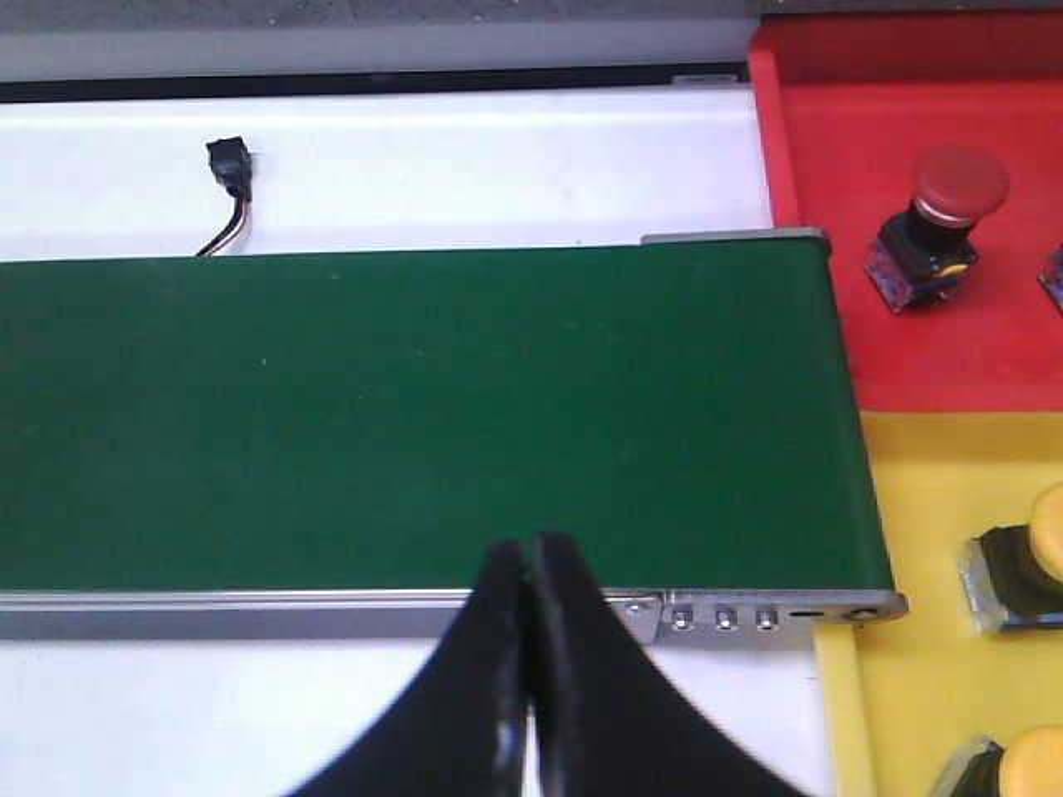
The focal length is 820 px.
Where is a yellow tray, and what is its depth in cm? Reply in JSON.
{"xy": [957, 477], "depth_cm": 35.9}
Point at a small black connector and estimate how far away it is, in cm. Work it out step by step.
Location: (230, 158)
Edge pixels: (213, 174), (252, 166)
Size in the image = √((252 − 213)² + (174 − 166)²) = 40 px
True size ≈ 2.2 cm
Distance = focal length × true size ÷ size in the image = 820 × 2.2 ÷ 40 = 45.1 cm
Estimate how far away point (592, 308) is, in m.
0.336
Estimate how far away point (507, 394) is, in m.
0.319
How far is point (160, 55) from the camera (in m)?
0.496
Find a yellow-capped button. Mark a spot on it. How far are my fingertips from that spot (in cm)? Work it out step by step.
Where the fingertips would meet: pixel (547, 603), depth ≈ 11.7 cm
Yellow-capped button: pixel (1047, 522), depth ≈ 27.4 cm
Forward = object depth − fingertip depth = 27.4 − 11.7 = 15.7 cm
Right of the fingertips ≈ 17.0 cm
Down from the fingertips ≈ 1.6 cm
Straight-line distance = √(forward² + right² + down²) = √(15.7² + 17.0² + 1.6²) = 23.2 cm
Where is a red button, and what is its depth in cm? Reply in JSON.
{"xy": [960, 181], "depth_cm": 34.3}
